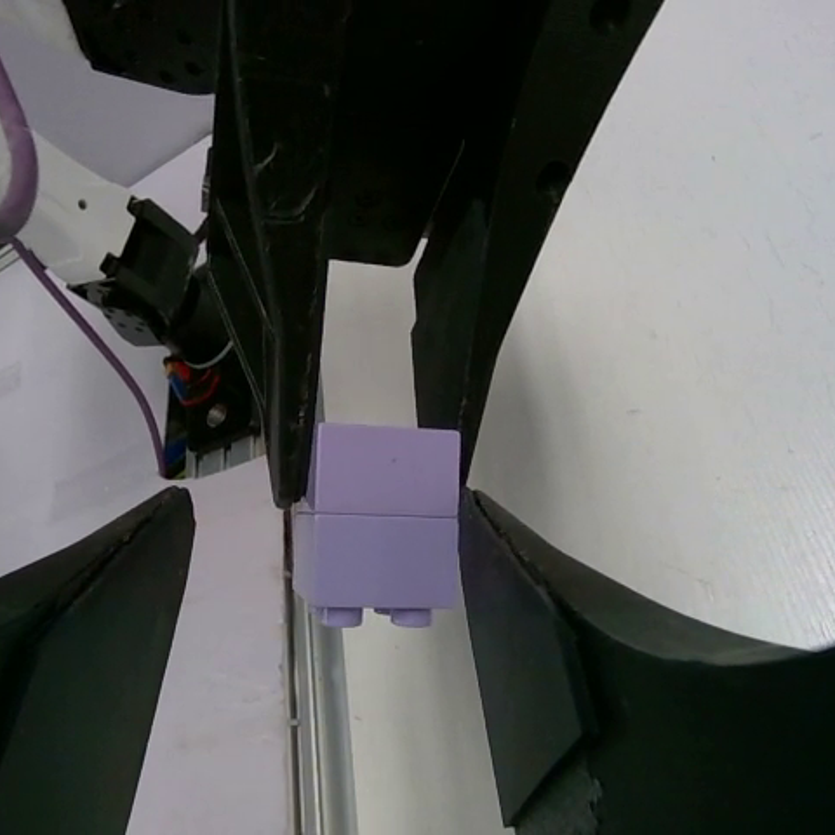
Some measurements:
How far does the small purple lego located at <374, 531> sit to either side of the jaws? (Unit: inches) Use signs: + is right.
0.4
